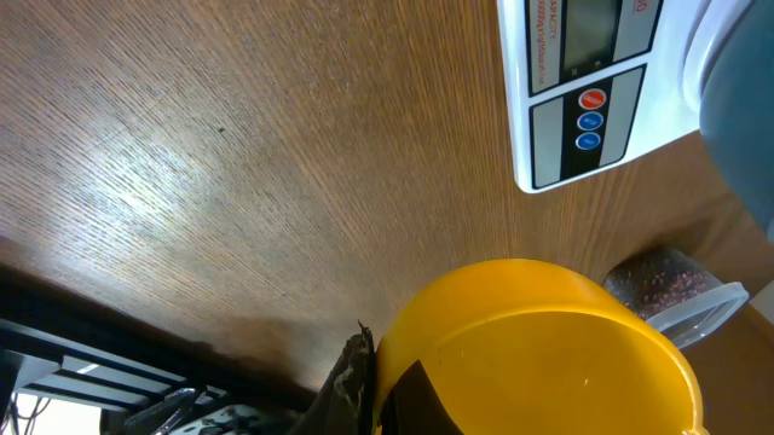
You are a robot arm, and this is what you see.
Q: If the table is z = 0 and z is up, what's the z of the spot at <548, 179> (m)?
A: 0.016
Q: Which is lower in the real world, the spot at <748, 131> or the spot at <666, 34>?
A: spot at <666, 34>
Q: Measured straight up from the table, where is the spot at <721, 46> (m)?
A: 0.043
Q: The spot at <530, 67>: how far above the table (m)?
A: 0.015
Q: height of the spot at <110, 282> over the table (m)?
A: 0.000
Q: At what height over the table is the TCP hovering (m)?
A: 0.116
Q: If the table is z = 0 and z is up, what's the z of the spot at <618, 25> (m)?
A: 0.020
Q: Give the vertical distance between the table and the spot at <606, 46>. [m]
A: 0.019
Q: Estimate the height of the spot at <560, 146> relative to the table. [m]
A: 0.017
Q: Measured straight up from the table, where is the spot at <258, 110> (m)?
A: 0.000
